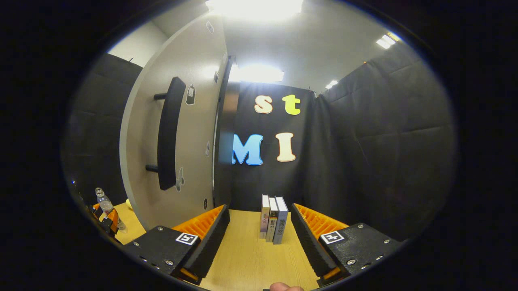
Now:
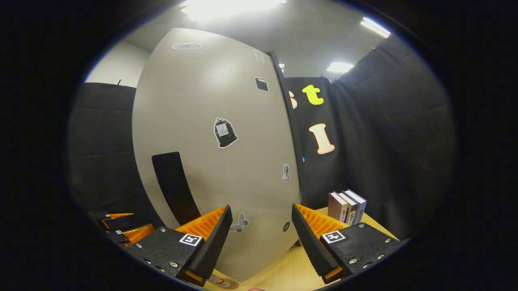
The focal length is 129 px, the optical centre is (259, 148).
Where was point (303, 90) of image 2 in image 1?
[283, 98]
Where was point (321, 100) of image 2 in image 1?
[298, 111]
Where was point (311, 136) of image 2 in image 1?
[275, 142]
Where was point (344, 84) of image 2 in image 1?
[326, 99]
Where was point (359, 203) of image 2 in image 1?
[279, 210]
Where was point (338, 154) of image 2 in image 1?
[297, 166]
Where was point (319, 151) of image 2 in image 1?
[279, 158]
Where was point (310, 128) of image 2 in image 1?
[276, 135]
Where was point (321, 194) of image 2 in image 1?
hidden
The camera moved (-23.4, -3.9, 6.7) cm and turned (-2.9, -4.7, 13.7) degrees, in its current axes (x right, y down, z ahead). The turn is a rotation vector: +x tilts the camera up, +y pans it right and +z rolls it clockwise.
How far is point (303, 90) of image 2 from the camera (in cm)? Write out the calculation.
Same point in image 1: (283, 98)
Lens distortion: too large to triangulate
Depth ≈ 109.8 cm
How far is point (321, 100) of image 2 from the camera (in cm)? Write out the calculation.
Same point in image 1: (298, 111)
Lens distortion: too large to triangulate
Depth ≈ 106.0 cm
